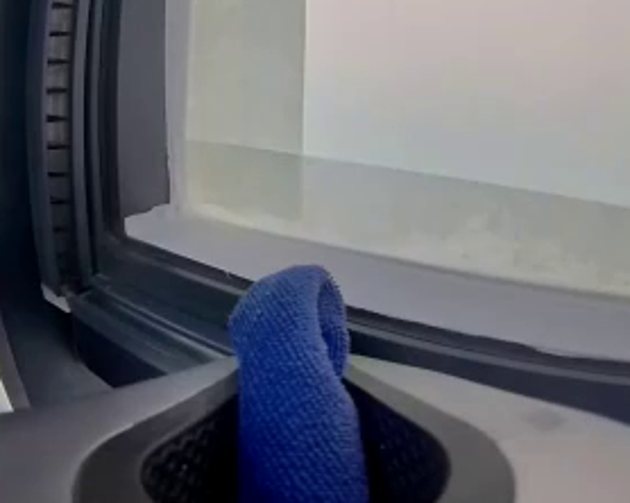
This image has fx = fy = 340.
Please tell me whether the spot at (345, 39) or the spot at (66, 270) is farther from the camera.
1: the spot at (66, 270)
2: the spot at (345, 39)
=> 1: the spot at (66, 270)
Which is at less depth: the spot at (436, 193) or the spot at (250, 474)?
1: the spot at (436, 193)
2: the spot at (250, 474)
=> 2: the spot at (250, 474)
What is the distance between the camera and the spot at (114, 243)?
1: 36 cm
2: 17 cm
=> 2: 17 cm
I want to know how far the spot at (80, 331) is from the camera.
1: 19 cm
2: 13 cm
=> 1: 19 cm
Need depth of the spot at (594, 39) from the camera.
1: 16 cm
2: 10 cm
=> 2: 10 cm
